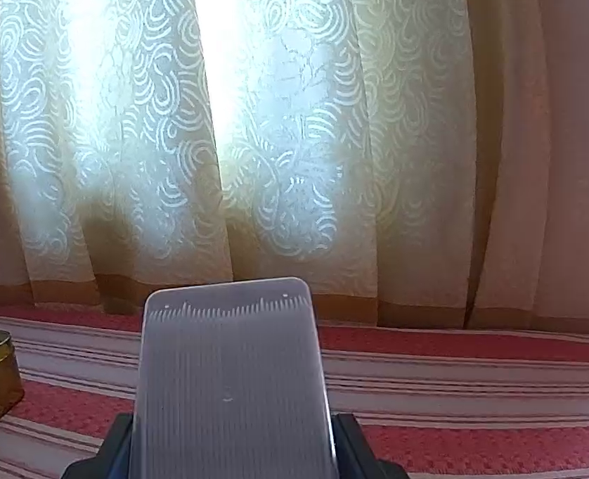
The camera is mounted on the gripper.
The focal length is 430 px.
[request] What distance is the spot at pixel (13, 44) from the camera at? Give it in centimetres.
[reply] The spot at pixel (13, 44) has a depth from the camera of 35.7 centimetres.
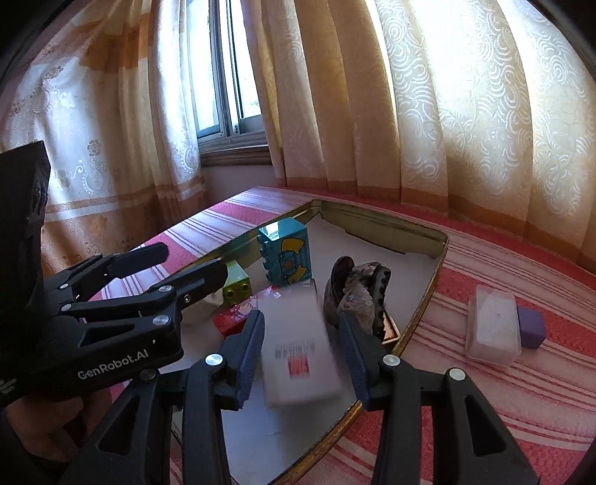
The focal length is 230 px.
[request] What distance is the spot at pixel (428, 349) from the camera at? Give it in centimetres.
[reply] The spot at pixel (428, 349) has a depth from the camera of 15.9 centimetres.
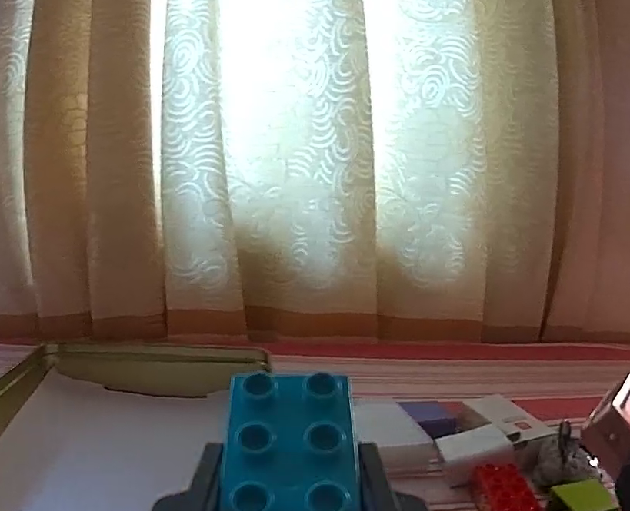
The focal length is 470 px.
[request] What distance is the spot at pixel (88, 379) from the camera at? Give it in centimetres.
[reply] The spot at pixel (88, 379) has a depth from the camera of 35.4 centimetres.
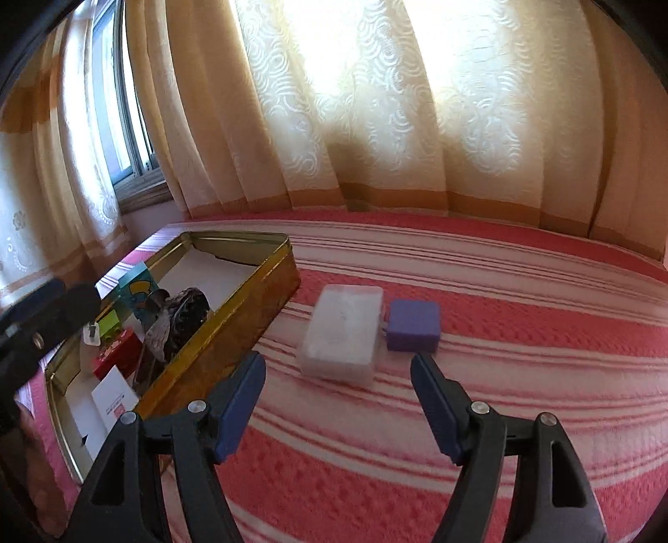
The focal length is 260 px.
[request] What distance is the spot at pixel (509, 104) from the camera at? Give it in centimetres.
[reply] The spot at pixel (509, 104) has a depth from the camera of 19.7 centimetres.
